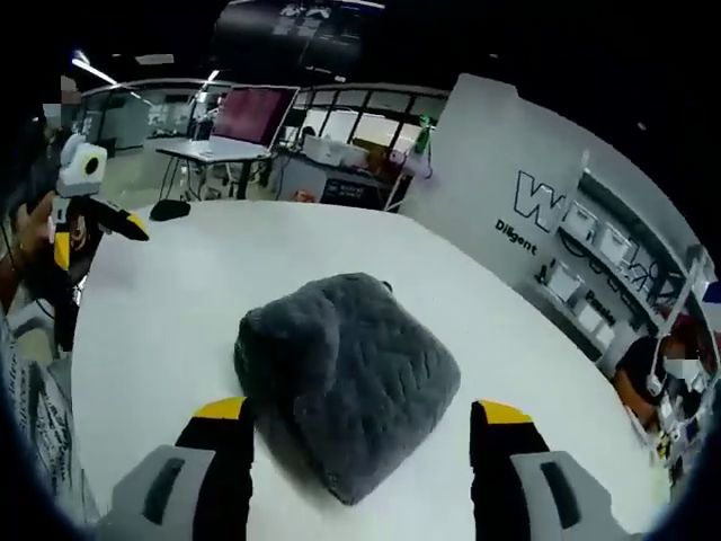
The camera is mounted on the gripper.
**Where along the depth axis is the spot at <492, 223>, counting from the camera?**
225cm.

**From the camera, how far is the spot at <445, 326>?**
42cm.

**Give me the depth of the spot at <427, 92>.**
262cm.

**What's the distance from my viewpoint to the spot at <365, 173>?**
231cm.

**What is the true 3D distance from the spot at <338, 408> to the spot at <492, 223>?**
267cm.

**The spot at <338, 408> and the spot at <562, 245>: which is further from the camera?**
The spot at <562, 245>.

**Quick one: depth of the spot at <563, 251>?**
175cm.

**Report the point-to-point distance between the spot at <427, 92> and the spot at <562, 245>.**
292cm.

